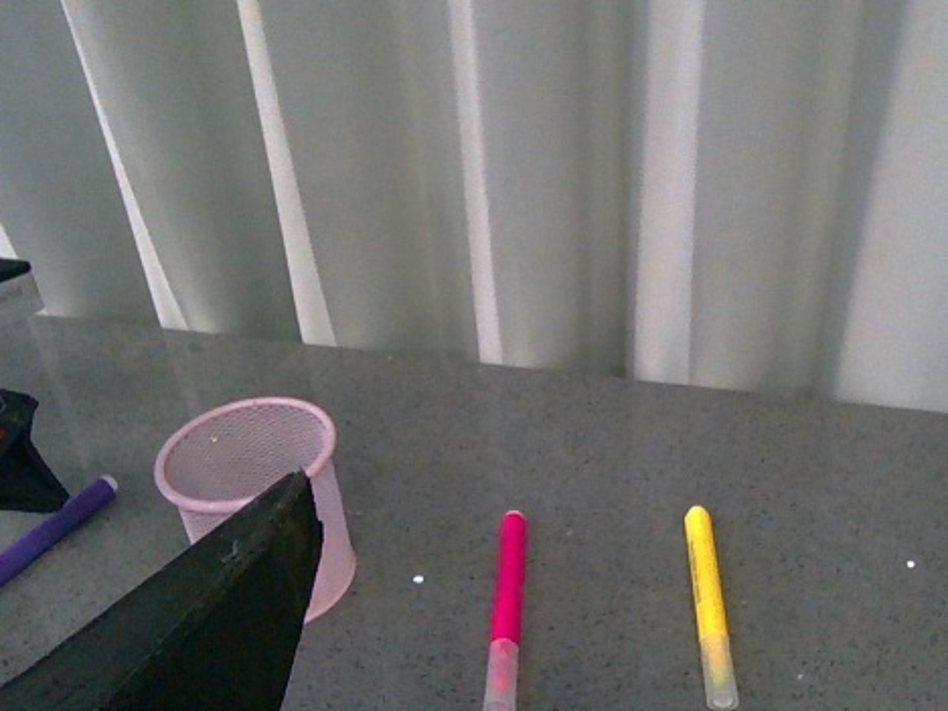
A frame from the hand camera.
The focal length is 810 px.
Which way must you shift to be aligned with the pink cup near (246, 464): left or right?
Left
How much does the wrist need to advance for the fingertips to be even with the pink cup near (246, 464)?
Around 272 mm
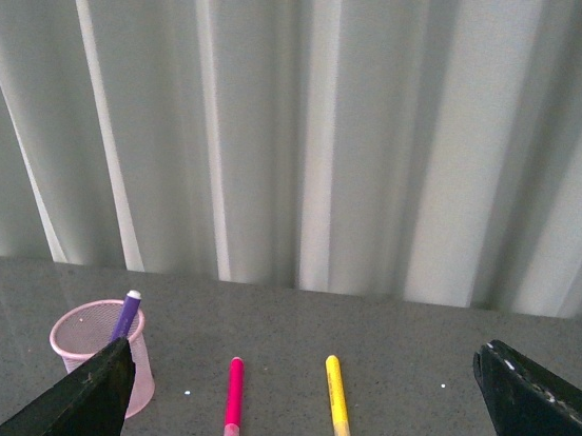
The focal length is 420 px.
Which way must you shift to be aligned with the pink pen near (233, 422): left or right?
Left
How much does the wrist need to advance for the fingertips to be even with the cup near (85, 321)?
Around 270 mm
